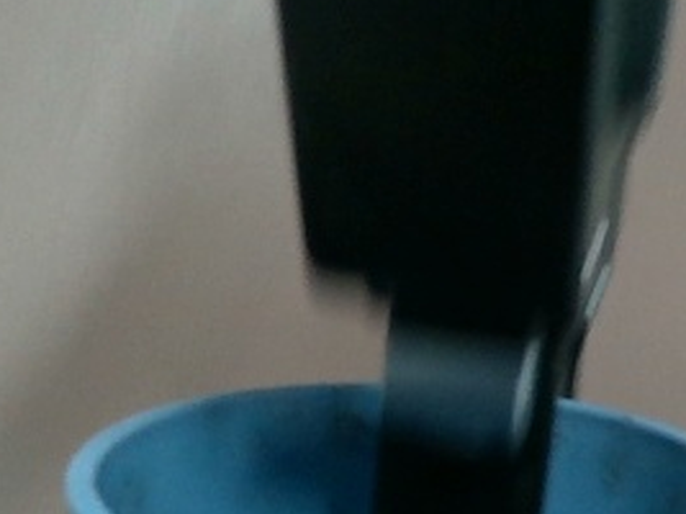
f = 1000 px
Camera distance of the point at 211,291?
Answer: roughly 0.478 m
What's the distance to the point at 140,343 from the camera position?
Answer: roughly 0.466 m
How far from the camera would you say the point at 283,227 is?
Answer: roughly 0.491 m
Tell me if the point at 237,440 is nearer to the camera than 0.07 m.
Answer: no
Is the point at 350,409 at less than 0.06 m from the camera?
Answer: no
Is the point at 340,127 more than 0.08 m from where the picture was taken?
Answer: yes
